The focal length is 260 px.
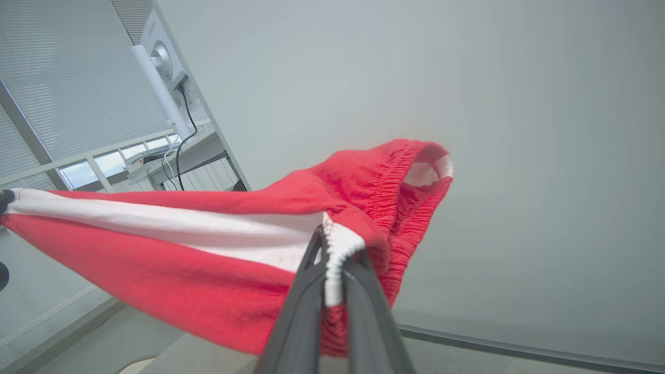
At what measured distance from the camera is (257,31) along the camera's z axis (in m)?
0.481

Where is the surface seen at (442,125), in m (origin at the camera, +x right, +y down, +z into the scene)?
(0.174, -0.093, 0.396)

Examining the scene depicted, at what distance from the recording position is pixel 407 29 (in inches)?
13.88

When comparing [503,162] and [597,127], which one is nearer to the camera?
[597,127]

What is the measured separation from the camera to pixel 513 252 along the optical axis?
0.414m

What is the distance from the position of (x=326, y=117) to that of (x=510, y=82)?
29.6cm

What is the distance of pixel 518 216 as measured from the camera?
390mm

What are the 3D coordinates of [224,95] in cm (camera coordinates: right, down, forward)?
(-25.4, -21.5, 61.1)

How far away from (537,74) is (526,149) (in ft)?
0.327

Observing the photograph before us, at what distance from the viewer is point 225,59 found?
0.553 m

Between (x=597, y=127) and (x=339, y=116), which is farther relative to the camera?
(x=339, y=116)

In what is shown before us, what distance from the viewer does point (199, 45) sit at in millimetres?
575

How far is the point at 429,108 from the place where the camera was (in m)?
0.393

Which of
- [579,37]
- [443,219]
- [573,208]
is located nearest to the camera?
[579,37]

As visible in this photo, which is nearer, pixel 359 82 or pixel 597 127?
pixel 597 127

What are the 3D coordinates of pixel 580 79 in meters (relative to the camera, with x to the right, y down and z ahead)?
(0.299, -0.126, 0.291)

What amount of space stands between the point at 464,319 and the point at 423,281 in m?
0.109

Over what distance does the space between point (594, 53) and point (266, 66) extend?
49.5cm

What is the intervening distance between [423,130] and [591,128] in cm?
20.6

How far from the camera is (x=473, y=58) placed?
1.093 ft

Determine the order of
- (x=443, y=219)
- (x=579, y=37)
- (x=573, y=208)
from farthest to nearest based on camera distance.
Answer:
1. (x=443, y=219)
2. (x=573, y=208)
3. (x=579, y=37)

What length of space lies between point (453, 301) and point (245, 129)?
0.602 metres

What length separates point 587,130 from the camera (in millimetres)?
306
